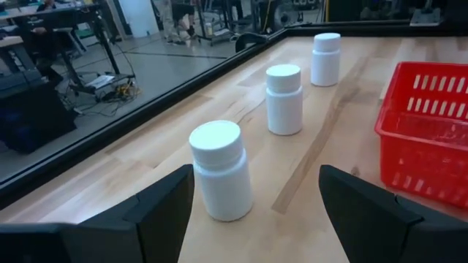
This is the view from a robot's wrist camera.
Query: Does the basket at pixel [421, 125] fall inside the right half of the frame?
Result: yes
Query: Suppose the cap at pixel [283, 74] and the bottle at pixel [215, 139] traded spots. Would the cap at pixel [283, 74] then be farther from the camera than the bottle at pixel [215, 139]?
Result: no
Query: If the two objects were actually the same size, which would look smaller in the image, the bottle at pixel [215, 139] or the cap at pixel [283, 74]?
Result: the cap
